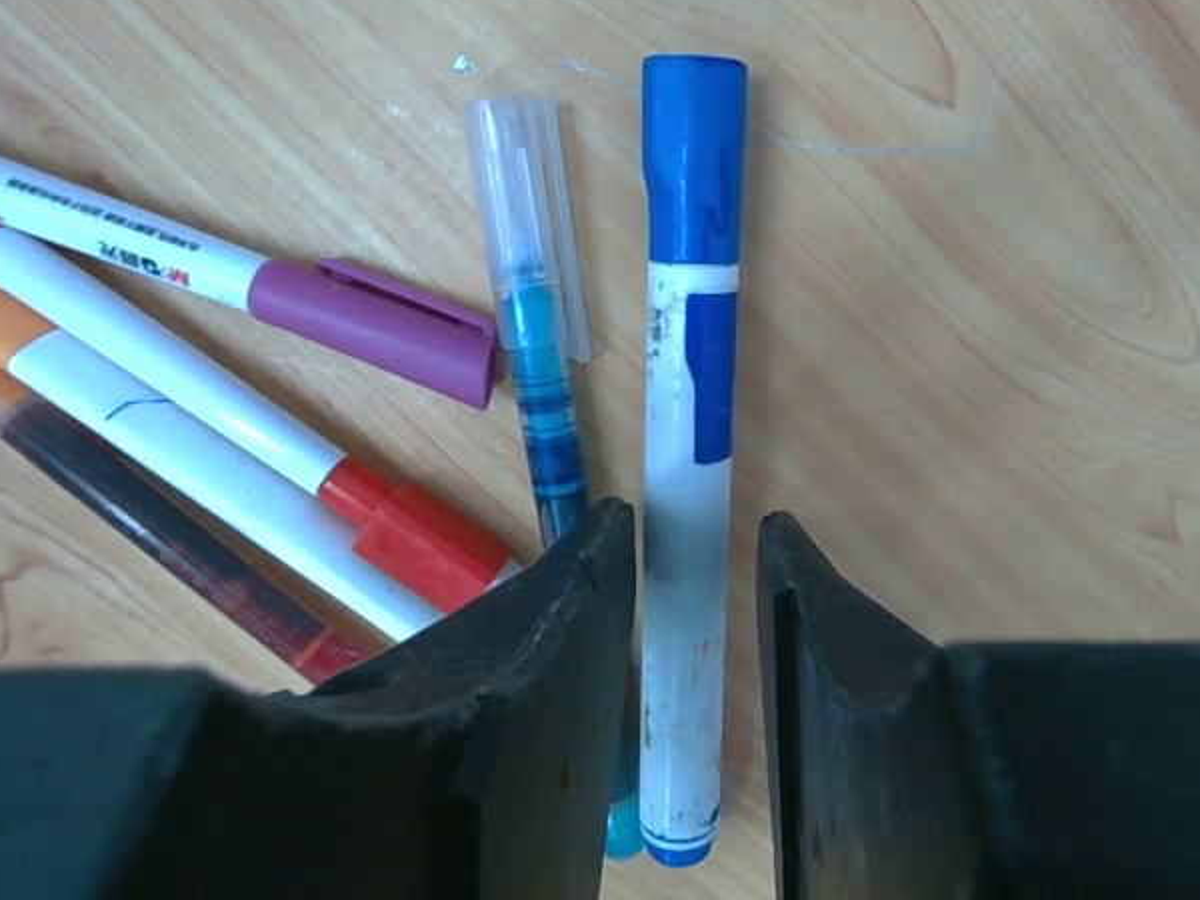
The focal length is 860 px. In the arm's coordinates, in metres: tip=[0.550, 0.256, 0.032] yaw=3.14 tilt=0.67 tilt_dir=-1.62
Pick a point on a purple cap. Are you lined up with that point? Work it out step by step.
Purple cap: at (351, 309)
Spot straight below the gripper: (693, 518)
Gap right in the picture ≈ -0.055 m
Gap up in the picture ≈ 0.038 m
Picture right, in the arm's axes = (cos(yaw), sin(yaw)) = (cos(3.14), sin(3.14)) = (-1.000, 0.002)
Picture up, in the arm's axes = (-sin(yaw), cos(yaw)) = (-0.002, -1.000)
Move = gap right * picture right + gap up * picture up = -0.055 * (-1.000, 0.002) + 0.038 * (-0.002, -1.000) = (0.055, -0.038) m
Target = tip + move = (0.550, 0.256) + (0.055, -0.038) = (0.605, 0.218) m
Distance to move = sqrt(0.055^2 + (-0.038)^2) = 0.067 m
Lined up (within 0.02 m)? 0.067 >= 0.02, so no
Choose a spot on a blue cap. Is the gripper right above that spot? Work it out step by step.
Blue cap: at (691, 85)
Spot straight below the gripper: (693, 518)
Gap right in the picture ≈ 0.002 m
Gap up in the picture ≈ 0.070 m
Picture right, in the arm's axes = (cos(yaw), sin(yaw)) = (cos(3.14), sin(3.14)) = (-1.000, 0.002)
Picture up, in the arm's axes = (-sin(yaw), cos(yaw)) = (-0.002, -1.000)
Move = gap right * picture right + gap up * picture up = 0.002 * (-1.000, 0.002) + 0.070 * (-0.002, -1.000) = (-0.002, -0.070) m
Target = tip + move = (0.550, 0.256) + (-0.002, -0.070) = (0.548, 0.186) m
Distance to move = sqrt((-0.002)^2 + (-0.070)^2) = 0.070 m
Lined up (within 0.02 m)? 0.070 >= 0.02, so no
